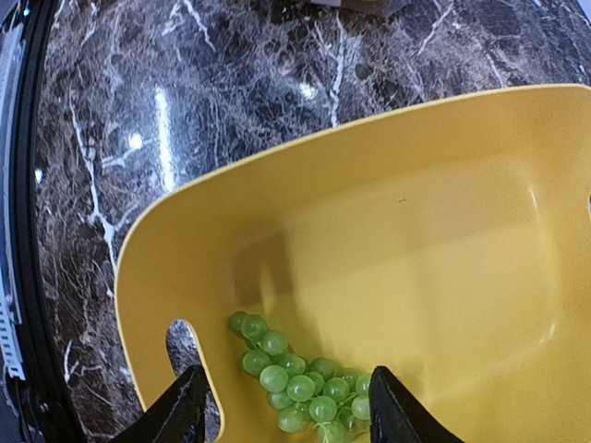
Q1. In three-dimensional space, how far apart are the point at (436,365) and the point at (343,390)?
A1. 8.2 cm.

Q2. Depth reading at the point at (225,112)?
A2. 25.7 cm.

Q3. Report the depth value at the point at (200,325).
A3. 19.3 cm.

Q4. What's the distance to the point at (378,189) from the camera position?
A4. 23.0 cm.

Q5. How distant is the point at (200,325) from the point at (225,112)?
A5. 17.3 cm.

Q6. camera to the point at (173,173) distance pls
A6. 25.9 cm.

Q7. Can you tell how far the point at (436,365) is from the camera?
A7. 21.6 cm.

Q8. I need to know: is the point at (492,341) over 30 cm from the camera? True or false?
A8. False.

